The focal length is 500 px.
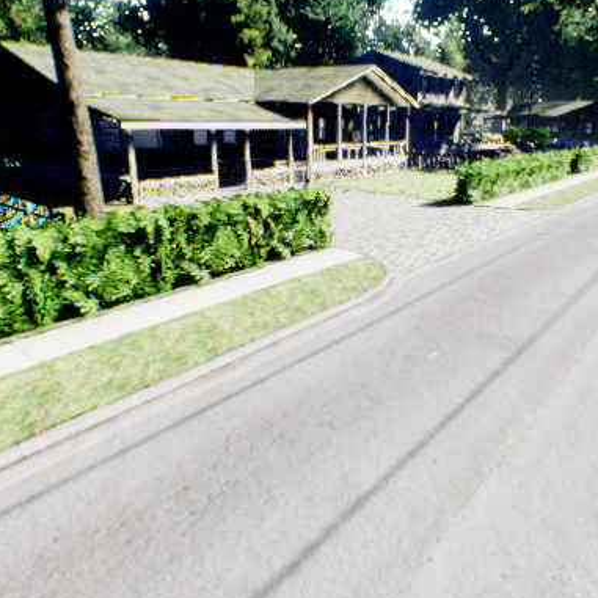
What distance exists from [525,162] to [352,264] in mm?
16980

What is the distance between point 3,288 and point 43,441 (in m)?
3.72

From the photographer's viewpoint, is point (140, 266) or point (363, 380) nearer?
point (363, 380)

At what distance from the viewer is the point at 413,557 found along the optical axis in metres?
4.72

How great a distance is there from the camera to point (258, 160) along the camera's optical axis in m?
30.5

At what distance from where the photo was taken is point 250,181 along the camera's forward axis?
25799mm

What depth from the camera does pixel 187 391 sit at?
7.72 m

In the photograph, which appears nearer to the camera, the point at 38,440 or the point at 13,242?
the point at 38,440

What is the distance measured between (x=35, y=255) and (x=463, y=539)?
8.16 m

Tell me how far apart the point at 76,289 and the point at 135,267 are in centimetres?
127

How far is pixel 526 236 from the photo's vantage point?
634 inches

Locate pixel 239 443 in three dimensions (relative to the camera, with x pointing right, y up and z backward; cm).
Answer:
(-68, -173, -650)

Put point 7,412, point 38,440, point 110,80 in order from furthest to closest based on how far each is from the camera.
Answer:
point 110,80 > point 7,412 > point 38,440

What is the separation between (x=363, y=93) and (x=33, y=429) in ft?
91.0

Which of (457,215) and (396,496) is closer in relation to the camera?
(396,496)

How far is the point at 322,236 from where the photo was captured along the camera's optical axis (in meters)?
14.7

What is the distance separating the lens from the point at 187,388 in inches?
307

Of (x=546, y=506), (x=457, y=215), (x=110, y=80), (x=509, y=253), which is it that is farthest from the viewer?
(x=110, y=80)

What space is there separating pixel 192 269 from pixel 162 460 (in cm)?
601

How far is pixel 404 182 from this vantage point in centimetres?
2907

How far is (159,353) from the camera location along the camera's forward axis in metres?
8.63

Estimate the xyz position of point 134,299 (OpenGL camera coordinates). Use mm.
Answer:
(-3410, 67, -11368)

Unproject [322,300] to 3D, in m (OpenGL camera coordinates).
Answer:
(0.54, 0.01, -10.66)
